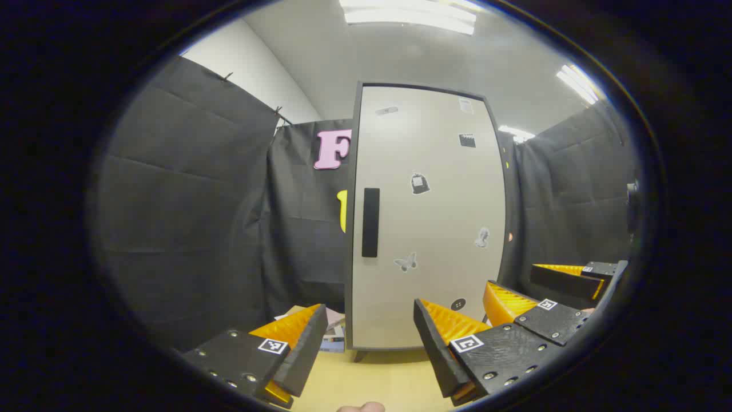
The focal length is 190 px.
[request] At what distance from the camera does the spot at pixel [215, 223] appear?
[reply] 70.3 cm
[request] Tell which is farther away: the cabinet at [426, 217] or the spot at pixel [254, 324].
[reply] the spot at pixel [254, 324]
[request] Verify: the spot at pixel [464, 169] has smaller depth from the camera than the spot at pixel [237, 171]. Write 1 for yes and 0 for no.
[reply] 1
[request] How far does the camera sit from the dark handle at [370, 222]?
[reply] 36.7 cm
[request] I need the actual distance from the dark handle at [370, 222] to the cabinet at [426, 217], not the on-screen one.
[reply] 11.6 cm
